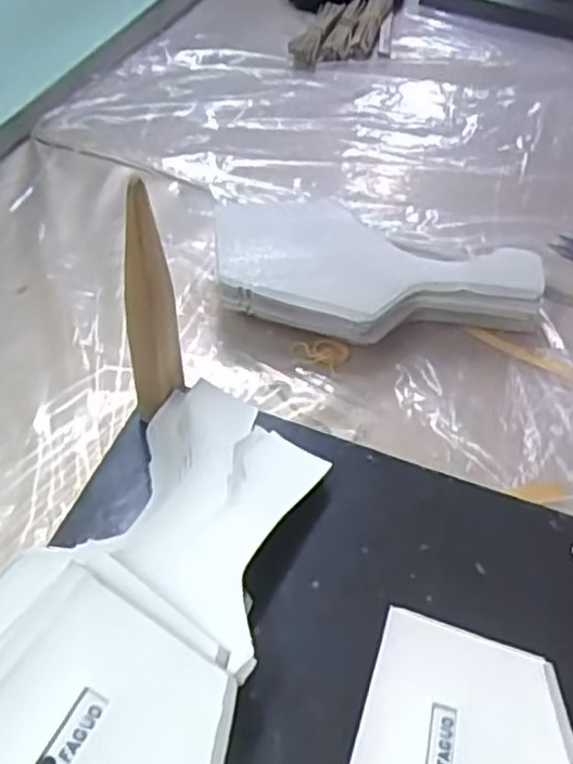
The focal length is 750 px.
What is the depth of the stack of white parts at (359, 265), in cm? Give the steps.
Endpoints: (216, 241), (538, 320)
Real size ~ 22.2 cm
Size in pixels = sqrt((538 - 216)**2 + (320 - 241)**2) = 332 px
Distance from the camera = focal length * real size / size in pixels = 750 * 22.2 / 332 = 50.2 cm
